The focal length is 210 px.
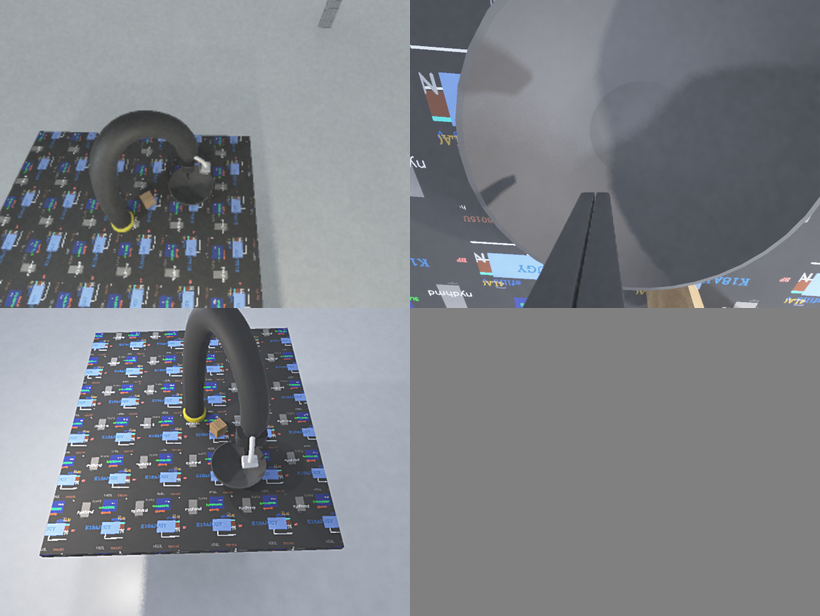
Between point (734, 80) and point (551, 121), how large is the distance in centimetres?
12.1

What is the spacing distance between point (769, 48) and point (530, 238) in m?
0.173

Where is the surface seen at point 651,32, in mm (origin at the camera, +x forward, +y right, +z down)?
(119, 21, -70)

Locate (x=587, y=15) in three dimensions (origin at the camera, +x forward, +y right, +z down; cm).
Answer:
(10.4, -1.4, -6.9)

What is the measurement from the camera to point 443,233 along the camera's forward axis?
21.0 centimetres

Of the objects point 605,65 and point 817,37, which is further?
point 605,65

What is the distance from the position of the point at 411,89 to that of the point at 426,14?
5.4 centimetres

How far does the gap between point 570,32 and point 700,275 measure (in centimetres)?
17.0

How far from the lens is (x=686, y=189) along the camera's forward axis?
0.169m

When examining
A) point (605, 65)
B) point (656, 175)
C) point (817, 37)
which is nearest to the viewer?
point (817, 37)

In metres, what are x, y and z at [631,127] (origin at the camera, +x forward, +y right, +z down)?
(0.156, 0.012, -0.020)

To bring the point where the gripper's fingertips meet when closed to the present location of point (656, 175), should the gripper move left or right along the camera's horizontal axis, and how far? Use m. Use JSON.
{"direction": "right", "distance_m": 0.044}

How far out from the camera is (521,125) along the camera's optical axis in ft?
0.425

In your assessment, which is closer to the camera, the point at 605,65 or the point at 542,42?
the point at 542,42

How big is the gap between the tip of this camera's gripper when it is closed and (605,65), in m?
0.084

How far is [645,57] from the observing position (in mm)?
133

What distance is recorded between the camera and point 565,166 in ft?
0.526

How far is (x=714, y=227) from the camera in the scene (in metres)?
0.153

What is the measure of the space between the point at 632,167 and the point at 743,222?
0.086 metres

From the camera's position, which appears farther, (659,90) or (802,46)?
(659,90)

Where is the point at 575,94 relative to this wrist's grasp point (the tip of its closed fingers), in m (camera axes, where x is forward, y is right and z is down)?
(0.036, -0.017, -0.062)

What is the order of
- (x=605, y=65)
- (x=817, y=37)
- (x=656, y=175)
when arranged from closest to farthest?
(x=817, y=37), (x=605, y=65), (x=656, y=175)

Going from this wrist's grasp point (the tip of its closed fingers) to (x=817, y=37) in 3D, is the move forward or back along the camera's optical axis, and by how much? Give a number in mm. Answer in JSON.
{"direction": "back", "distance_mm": 20}

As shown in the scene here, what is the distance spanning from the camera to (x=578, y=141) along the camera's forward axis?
0.159m

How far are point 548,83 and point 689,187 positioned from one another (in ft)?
0.425

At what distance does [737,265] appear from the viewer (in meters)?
0.133

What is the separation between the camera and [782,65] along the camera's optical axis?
10.6 cm
